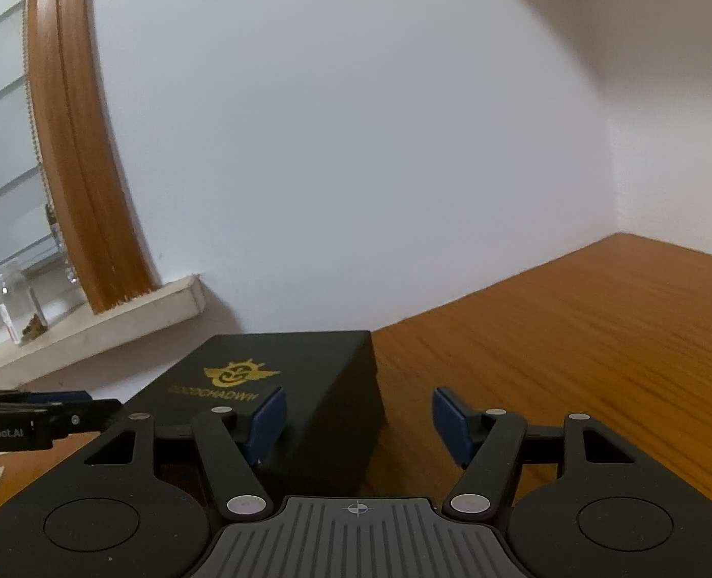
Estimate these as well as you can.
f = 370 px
<question>Please determine whether the surface at (566, 459) is closer to the camera than the surface at (285, 189). Reply YES or NO.</question>
<answer>YES</answer>
<question>How far apart are the surface at (114, 33) and the surface at (285, 189) in real space, point to point in mm?</question>
<answer>236 millimetres</answer>
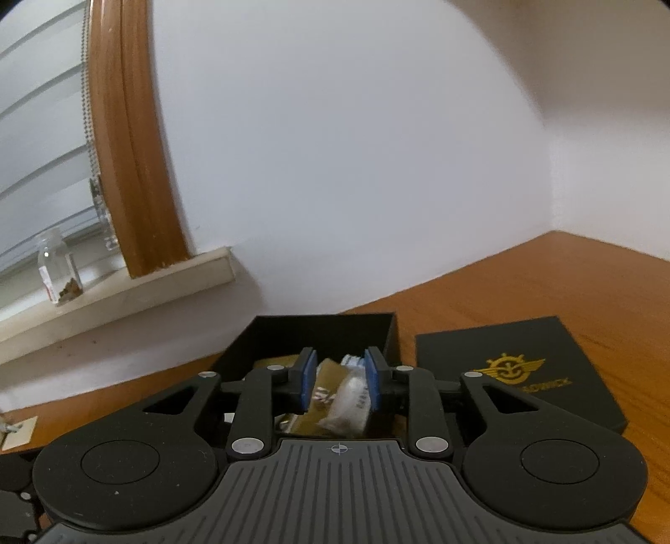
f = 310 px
<question>Please determine whether the surface at (450, 401) is closer to the camera than the surface at (307, 303). Reply YES or NO.</question>
<answer>YES</answer>
<question>How far apart are the surface at (307, 303) and the surface at (233, 257) in real space, point to point in mm?</question>
<answer>100 millimetres</answer>
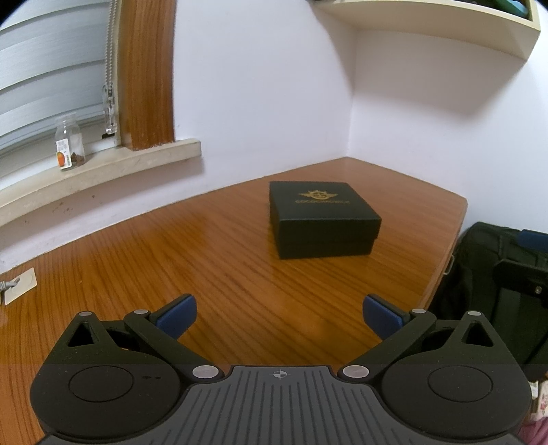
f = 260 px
<question>Please determine whether the surface at (300, 80) is closer to the camera than the surface at (356, 80). Reply YES or NO.</question>
<answer>YES</answer>
<question>How far apart are the surface at (356, 80) and the surface at (468, 241) in real space, point to point in mm?</question>
<answer>588 millimetres</answer>
